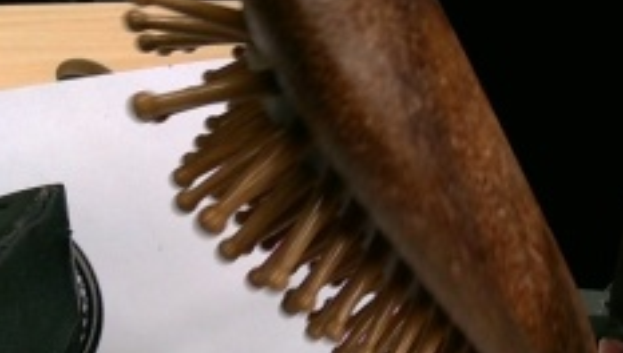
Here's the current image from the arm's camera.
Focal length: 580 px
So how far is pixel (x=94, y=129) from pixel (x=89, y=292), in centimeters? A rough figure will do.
About 20 centimeters
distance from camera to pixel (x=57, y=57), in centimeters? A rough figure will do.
About 44 centimeters
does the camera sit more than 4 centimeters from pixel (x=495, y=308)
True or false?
True
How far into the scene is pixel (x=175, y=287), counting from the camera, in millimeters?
About 348 millimeters
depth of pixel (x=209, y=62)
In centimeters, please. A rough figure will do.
About 50 centimeters
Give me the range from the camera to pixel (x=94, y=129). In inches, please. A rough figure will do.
About 15 inches
